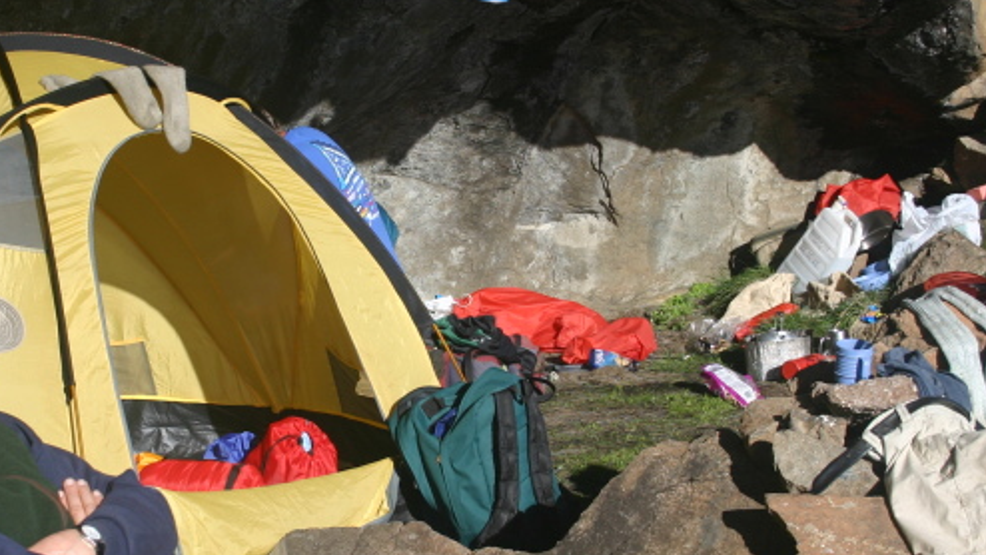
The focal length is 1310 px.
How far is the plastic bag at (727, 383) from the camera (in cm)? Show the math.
Edges: (702, 367), (757, 399)
Physical size: about 31.8 cm
Size in pixels = sqrt((757 - 702)^2 + (399 - 367)^2) = 64 px
Distance from the camera = focal length * physical size / size in pixels = 1310 * 31.8 / 64 = 650.9 cm
